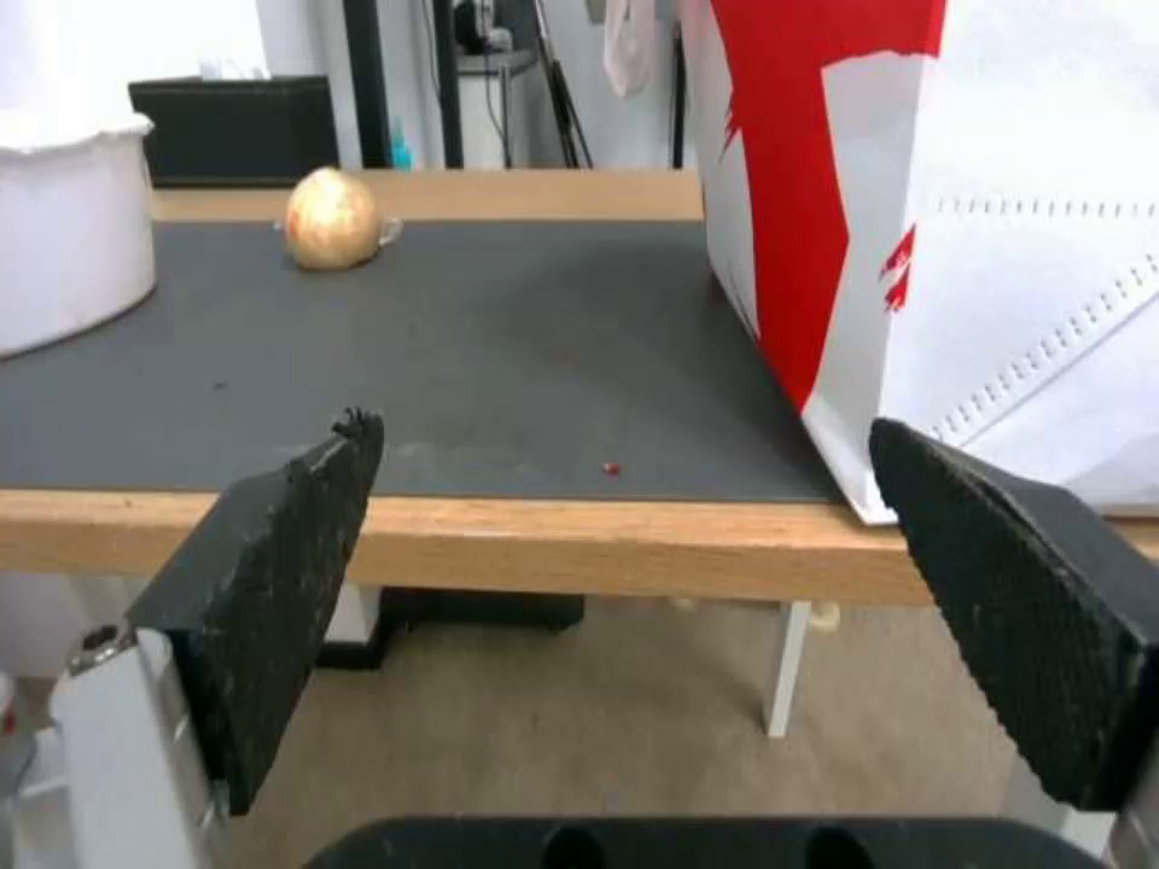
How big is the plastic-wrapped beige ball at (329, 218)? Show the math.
Real size ≈ 7.5 cm
Endpoints: (285, 218), (380, 218)
Size in the image = 380 - 285 = 95 px
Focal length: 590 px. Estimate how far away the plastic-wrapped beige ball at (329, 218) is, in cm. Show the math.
Distance = focal length × real size / size in the image = 590 × 7.5 / 95 = 46.6 cm
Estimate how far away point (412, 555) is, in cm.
27.1
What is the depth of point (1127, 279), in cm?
21.7
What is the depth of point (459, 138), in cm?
151.8
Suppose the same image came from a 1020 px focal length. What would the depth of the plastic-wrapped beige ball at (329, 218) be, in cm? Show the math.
Distance = focal length × real size / size in the image = 1020 × 7.5 / 95 = 80.5 cm
